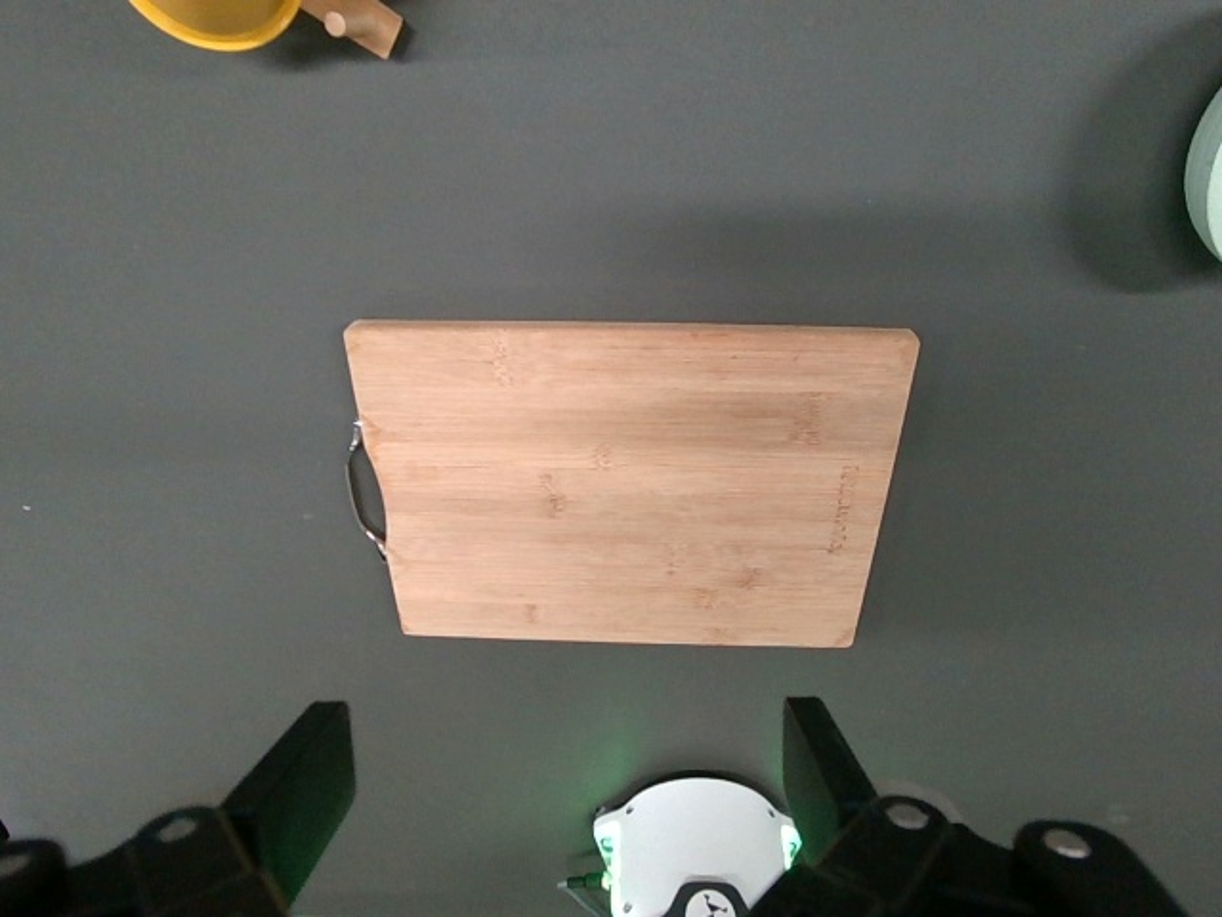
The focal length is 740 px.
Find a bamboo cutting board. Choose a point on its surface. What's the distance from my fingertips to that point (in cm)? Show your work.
Where the fingertips would meet: at (570, 746), depth ≈ 16.4 cm
Bamboo cutting board: at (592, 482), depth ≈ 47.2 cm
Ahead = object depth - fingertip depth = 47.2 - 16.4 = 30.8 cm
Right of the fingertips ≈ -0.5 cm
Down from the fingertips ≈ -5.2 cm
Distance = √(ahead² + right² + down²) = √(30.8² + (-0.5)² + (-5.2)²) = 31.2 cm
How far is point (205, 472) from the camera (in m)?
0.494
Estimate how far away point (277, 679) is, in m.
0.592
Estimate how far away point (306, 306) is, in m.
0.433
